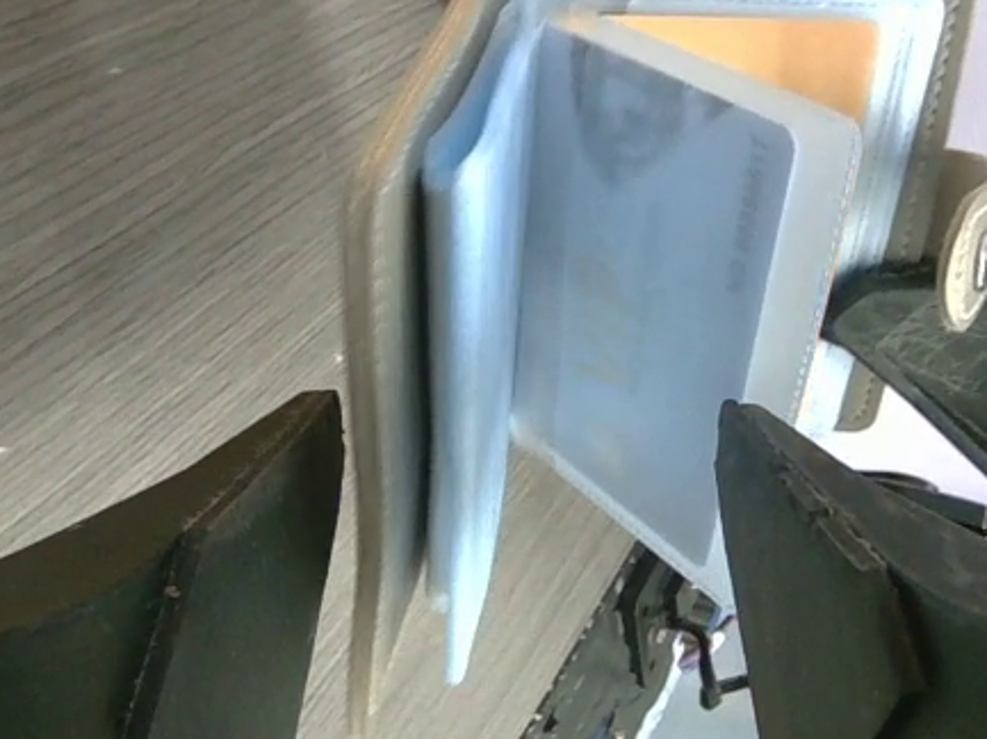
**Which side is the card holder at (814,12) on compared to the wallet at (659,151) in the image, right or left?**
Right.

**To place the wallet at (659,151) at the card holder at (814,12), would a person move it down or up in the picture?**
Up.

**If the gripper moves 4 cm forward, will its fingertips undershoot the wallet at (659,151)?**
No.

